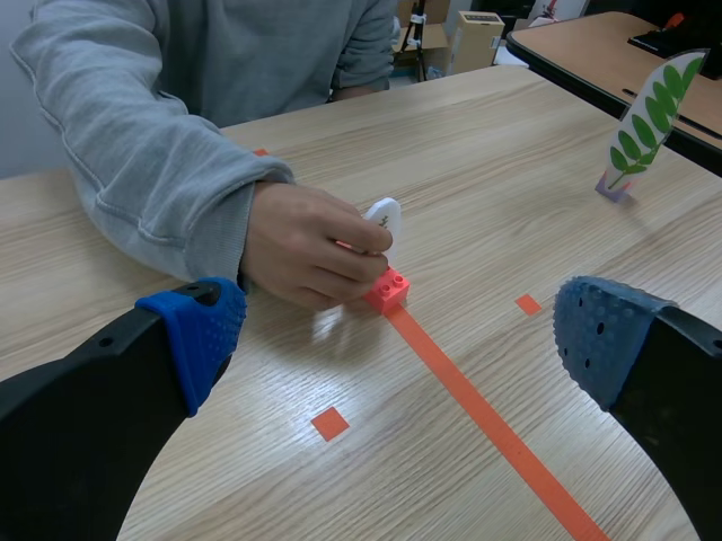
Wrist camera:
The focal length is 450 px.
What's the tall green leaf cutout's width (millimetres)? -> approximately 50 millimeters
